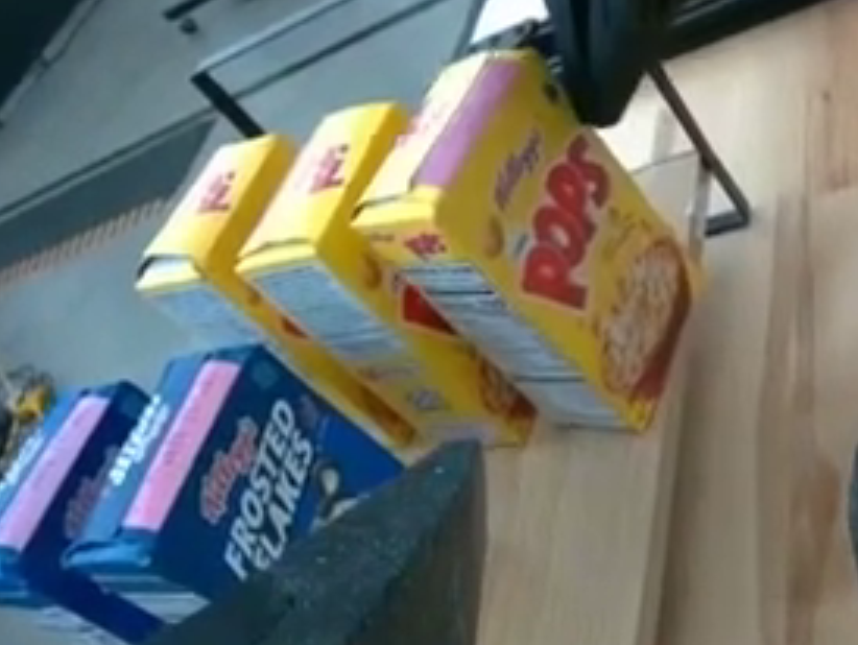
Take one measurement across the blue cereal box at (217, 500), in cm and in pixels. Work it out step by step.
True span ≈ 7.6 cm
Endpoints: (138, 600), (308, 387)
Apparent span = sqrt((308 - 138)^2 + (600 - 387)^2) = 273 px
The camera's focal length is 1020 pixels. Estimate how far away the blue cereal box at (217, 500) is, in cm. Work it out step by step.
Distance = focal length * true span / apparent span = 1020 * 7.6 / 273 = 28.4 cm
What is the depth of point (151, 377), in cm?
257.7
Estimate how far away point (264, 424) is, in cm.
30.2
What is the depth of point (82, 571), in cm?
28.7
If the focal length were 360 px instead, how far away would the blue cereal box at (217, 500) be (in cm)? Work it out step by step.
Distance = focal length * true span / apparent span = 360 * 7.6 / 273 = 10.0 cm
